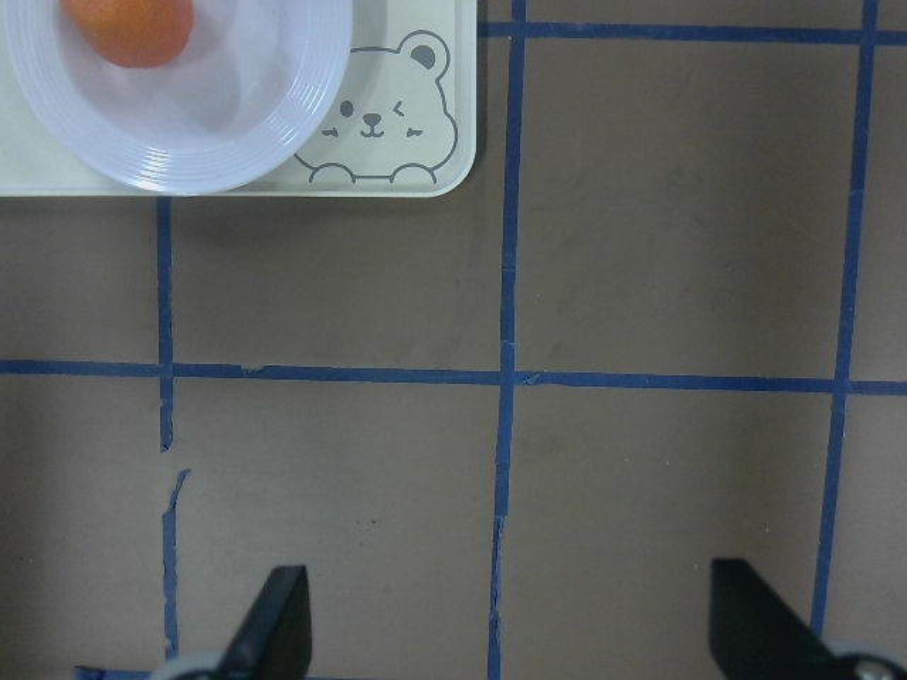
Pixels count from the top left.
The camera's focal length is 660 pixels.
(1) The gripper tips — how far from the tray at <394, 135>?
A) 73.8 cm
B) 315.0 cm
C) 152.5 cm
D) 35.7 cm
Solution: D) 35.7 cm
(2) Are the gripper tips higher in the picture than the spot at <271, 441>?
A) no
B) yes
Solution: A) no
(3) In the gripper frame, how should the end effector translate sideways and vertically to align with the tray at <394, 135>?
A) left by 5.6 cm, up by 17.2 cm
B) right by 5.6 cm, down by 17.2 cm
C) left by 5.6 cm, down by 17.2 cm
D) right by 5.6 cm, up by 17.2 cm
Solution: A) left by 5.6 cm, up by 17.2 cm
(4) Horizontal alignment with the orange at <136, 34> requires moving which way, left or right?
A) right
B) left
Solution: B) left
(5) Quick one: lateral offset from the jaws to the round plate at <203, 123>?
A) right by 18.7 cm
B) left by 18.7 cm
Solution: B) left by 18.7 cm
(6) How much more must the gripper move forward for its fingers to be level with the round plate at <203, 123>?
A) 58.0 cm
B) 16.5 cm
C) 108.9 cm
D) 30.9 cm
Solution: D) 30.9 cm
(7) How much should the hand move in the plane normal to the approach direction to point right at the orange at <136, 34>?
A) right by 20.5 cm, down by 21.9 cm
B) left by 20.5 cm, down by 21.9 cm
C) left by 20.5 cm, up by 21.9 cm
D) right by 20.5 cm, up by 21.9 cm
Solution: C) left by 20.5 cm, up by 21.9 cm
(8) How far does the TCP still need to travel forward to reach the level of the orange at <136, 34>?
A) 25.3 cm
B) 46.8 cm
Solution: A) 25.3 cm
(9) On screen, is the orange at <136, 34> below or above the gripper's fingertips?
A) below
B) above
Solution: B) above
